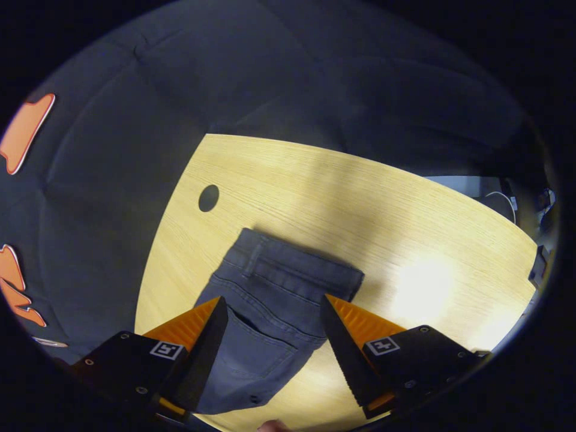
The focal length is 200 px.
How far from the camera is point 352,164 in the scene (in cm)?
23.7

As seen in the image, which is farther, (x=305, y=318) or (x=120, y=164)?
(x=120, y=164)

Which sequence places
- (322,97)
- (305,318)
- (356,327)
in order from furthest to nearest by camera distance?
(322,97), (305,318), (356,327)

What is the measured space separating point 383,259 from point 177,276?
1.125ft

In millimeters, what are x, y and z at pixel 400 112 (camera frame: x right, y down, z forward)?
(401, -403, 492)

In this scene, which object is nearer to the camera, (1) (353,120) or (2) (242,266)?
(2) (242,266)

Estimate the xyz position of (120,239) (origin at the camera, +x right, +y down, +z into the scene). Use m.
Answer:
(-0.361, 0.055, 0.302)

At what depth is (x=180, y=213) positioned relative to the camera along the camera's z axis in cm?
35.5

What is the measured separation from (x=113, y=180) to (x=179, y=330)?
35.1cm

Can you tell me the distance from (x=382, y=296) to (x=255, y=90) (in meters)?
0.531

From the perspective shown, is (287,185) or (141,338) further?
(287,185)

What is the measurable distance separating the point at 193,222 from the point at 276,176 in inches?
7.24

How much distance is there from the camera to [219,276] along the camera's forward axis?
9.86 inches

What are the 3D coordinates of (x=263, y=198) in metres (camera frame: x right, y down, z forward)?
(-0.035, -0.029, 0.277)

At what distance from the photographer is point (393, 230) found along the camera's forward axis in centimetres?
19.3

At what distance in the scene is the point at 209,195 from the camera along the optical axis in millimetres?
328

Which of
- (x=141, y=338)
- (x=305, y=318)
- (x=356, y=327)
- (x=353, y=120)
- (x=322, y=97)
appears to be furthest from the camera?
(x=353, y=120)

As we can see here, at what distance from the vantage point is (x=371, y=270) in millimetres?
190

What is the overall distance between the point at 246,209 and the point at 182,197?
0.187m

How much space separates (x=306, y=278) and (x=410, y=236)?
130 millimetres

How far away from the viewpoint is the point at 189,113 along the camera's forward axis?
33.5cm

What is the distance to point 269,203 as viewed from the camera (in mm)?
270

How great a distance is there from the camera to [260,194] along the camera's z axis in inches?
11.08
